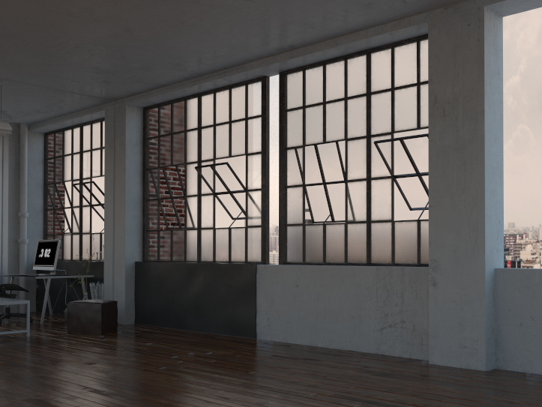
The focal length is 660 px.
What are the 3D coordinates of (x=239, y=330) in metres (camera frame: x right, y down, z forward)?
(-0.38, 1.54, 8.03)

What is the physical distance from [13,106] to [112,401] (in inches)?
278

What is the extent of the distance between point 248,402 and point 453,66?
352 centimetres

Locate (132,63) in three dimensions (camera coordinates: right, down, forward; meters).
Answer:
(-1.63, -1.65, 8.02)

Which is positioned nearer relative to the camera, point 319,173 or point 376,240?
point 376,240

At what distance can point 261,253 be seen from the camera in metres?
8.04

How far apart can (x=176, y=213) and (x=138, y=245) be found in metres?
0.82

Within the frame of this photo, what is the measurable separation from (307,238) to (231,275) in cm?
122

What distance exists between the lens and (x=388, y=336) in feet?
21.4

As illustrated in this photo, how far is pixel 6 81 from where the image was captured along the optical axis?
350 inches

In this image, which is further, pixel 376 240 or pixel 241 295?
pixel 241 295

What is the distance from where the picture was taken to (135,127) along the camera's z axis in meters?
9.84

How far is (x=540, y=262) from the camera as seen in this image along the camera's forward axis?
3262cm

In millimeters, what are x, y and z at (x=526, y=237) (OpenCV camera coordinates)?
(12957, 1704, 33209)

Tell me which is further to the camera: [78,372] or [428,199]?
[428,199]

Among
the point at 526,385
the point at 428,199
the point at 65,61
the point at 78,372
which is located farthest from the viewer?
the point at 65,61

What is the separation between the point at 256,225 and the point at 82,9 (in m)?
3.18

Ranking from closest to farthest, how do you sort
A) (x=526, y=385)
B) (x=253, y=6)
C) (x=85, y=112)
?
(x=526, y=385), (x=253, y=6), (x=85, y=112)

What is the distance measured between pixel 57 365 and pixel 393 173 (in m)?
3.71

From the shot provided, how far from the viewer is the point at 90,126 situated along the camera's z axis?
1105 cm

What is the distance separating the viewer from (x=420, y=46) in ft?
21.8

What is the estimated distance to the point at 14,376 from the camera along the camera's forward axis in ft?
18.0

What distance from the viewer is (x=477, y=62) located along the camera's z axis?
5.85 m
